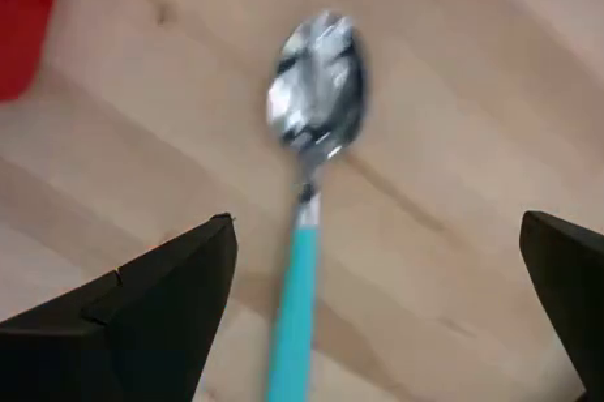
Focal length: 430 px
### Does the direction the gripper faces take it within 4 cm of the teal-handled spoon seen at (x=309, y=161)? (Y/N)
Y

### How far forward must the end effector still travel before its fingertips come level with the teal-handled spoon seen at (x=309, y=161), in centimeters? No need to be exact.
About 7 cm

